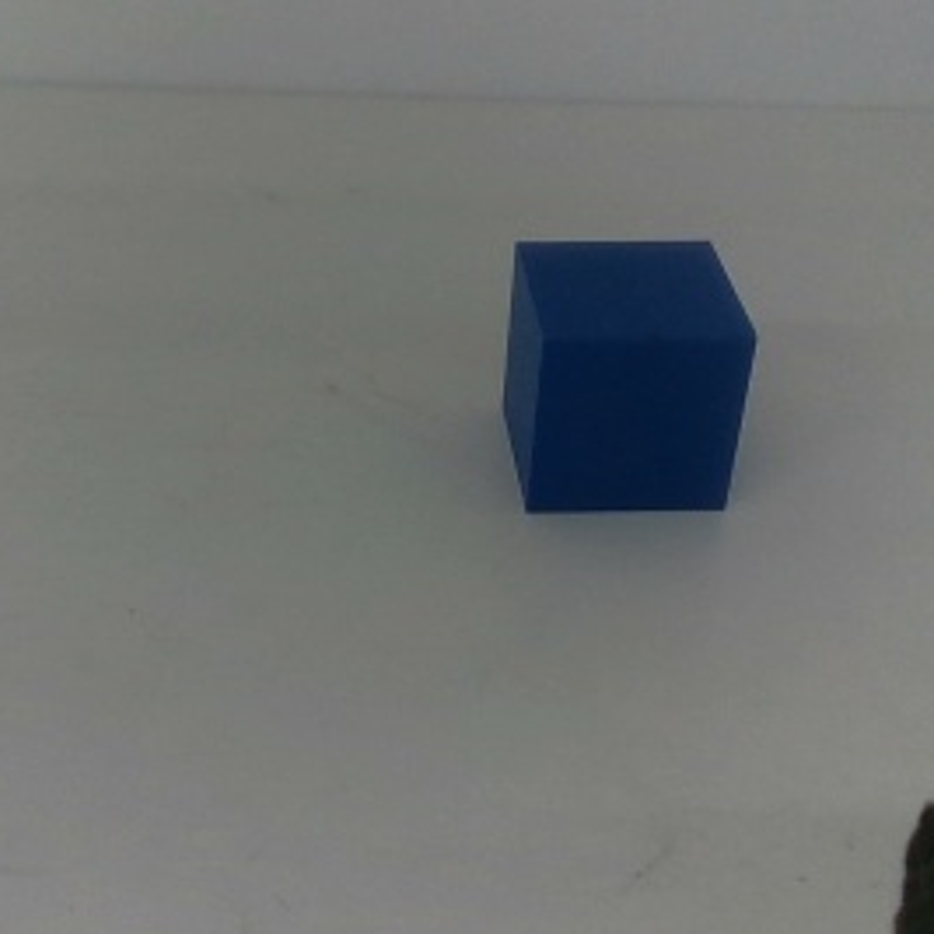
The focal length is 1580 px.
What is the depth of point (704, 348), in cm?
37.1
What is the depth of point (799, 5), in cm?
59.6
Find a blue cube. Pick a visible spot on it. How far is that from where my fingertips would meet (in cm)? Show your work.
Where the fingertips would meet: at (420, 917), depth ~ 11.9 cm
Blue cube: at (627, 372), depth ~ 37.5 cm
Forward = object depth - fingertip depth = 37.5 - 11.9 = 25.6 cm
Right of the fingertips ~ 6.5 cm
Down from the fingertips ~ -6.0 cm
Total distance = sqrt(forward**2 + right**2 + down**2) = sqrt(25.6**2 + 6.5**2 + (-6.0)**2) = 27.1 cm
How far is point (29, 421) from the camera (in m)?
0.43
